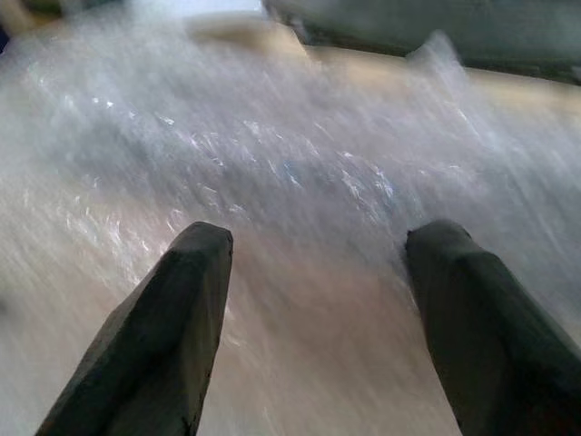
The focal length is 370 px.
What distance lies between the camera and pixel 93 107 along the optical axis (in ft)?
0.432

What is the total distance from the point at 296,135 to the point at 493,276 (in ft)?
0.235

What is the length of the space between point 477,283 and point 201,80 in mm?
115

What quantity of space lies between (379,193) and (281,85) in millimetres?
57

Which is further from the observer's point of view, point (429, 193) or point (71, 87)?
point (71, 87)

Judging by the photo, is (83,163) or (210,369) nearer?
(210,369)

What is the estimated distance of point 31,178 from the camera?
13.2cm

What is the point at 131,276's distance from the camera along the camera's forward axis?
118 mm

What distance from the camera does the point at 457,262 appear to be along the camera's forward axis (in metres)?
0.072

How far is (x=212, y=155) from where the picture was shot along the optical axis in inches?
4.66

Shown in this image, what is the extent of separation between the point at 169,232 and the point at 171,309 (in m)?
0.057

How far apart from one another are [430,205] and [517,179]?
0.026m

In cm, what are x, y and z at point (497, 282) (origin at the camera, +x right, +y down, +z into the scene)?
(3.7, 1.3, 6.6)

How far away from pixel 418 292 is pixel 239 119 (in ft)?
0.257

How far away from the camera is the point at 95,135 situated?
12.9cm

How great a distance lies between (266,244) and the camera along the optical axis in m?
0.106

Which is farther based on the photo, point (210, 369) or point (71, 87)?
point (71, 87)

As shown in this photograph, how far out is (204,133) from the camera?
0.123 metres

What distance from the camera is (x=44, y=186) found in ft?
0.427

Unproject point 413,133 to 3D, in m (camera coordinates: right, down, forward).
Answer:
(0.037, -0.025, 0.112)

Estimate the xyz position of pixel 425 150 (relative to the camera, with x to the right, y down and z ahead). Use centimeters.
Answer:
(4.0, -1.9, 10.8)
